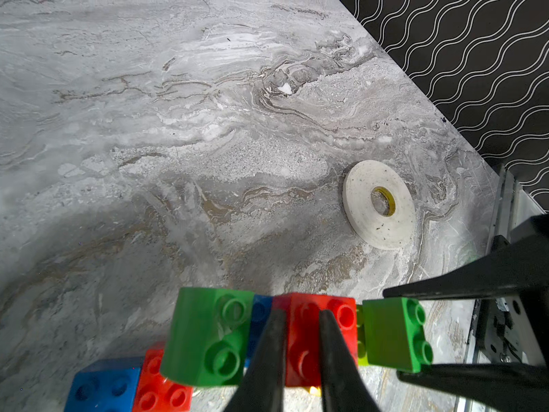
1. Can I get the width of the dark green end brick at pixel (395, 334)? I need it in inches.
about 1.2 inches
2. What's the depth to the dark green end brick at pixel (395, 334)? I need it in inches.
about 4.8 inches
3. Which object, the red brick at pixel (312, 339) or the white tape roll, has more distance to the camera?
the white tape roll
